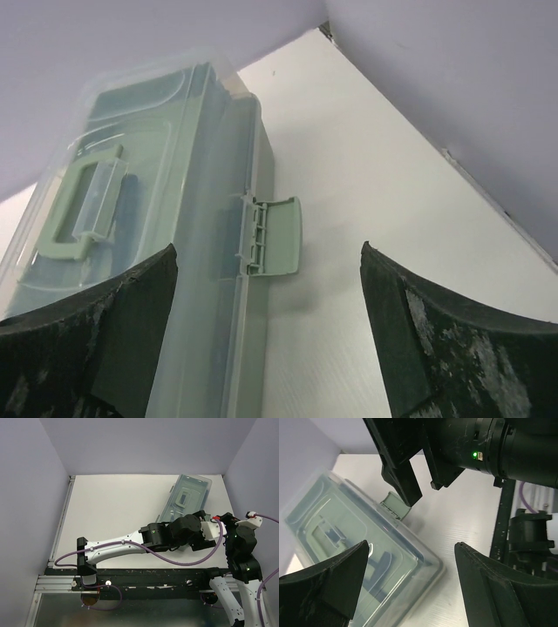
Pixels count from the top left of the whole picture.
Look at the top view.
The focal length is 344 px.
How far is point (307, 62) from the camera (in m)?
0.640
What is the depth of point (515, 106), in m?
0.346
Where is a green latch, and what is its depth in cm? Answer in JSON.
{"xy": [274, 236], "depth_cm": 36.6}
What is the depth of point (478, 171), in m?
0.438
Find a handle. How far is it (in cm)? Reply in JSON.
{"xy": [83, 213], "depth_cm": 30.8}
